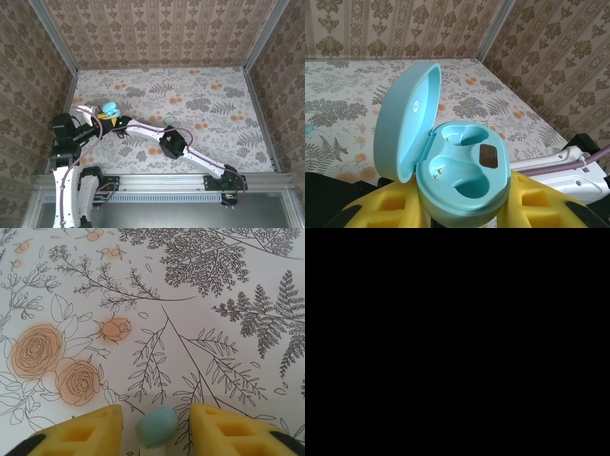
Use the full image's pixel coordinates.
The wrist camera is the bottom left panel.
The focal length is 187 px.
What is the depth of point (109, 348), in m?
0.117
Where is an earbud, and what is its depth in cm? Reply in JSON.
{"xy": [156, 427], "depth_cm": 8.8}
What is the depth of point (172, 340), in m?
0.112
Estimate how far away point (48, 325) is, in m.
0.131
